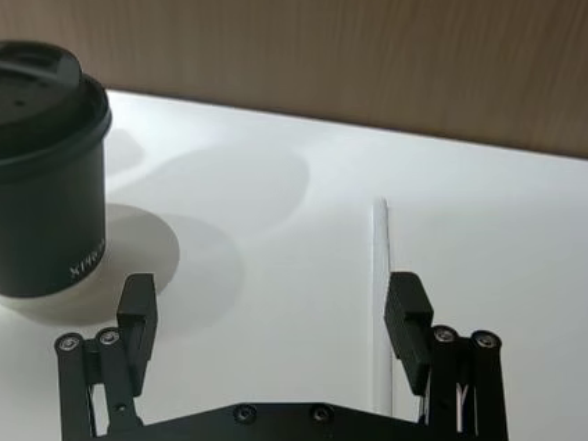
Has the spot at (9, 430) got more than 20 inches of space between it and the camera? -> No
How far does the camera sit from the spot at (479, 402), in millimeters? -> About 141 millimeters
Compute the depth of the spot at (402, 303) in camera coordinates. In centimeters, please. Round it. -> About 17 centimeters
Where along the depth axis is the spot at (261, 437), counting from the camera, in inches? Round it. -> About 4 inches
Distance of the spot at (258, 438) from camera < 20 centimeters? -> Yes
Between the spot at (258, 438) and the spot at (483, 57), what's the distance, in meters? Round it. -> About 0.33 meters
